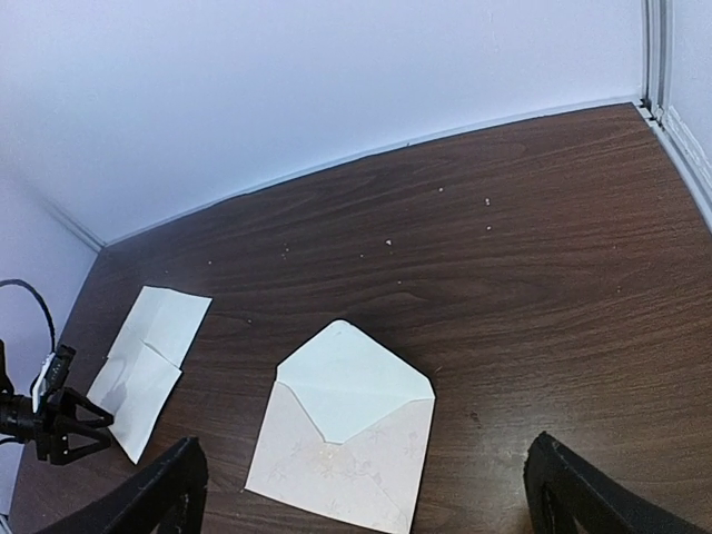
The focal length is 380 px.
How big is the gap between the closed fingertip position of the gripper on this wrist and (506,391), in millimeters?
206

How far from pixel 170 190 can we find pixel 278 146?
26.3 centimetres

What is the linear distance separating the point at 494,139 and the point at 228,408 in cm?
43.2

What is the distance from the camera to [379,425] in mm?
288

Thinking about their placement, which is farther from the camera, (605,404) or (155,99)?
(155,99)

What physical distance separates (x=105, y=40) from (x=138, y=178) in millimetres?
288

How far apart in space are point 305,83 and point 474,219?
28.2 centimetres

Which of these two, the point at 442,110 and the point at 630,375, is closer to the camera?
the point at 630,375

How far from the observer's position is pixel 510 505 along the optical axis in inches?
8.32

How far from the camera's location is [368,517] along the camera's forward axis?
245 millimetres

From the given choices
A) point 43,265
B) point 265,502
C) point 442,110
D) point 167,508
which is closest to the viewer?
point 167,508

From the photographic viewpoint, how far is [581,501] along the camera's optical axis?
0.205 feet

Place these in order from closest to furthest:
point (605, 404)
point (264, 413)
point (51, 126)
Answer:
1. point (605, 404)
2. point (264, 413)
3. point (51, 126)

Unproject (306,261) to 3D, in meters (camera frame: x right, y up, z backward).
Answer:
(-0.064, 0.003, -0.435)

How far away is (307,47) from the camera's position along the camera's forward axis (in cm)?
41.0

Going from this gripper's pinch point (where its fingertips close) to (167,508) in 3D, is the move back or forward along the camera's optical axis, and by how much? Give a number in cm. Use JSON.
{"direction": "back", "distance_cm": 2.3}

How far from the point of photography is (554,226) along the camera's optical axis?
1.061ft

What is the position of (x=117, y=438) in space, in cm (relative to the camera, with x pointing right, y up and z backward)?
(-33.3, -23.8, -40.2)

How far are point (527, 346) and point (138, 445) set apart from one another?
1.495ft

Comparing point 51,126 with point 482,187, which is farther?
point 51,126

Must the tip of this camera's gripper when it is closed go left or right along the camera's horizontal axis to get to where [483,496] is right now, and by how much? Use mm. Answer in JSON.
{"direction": "right", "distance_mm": 85}

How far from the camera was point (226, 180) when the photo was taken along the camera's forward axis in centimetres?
61.2

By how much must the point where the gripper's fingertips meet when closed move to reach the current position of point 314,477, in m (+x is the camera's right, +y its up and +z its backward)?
(-0.041, -0.125, -0.189)

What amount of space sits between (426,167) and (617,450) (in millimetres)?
362

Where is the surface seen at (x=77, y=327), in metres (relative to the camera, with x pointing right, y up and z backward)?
(-0.596, -0.132, -0.630)

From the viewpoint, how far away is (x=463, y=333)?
30.5 cm

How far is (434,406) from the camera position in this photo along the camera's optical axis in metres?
0.280
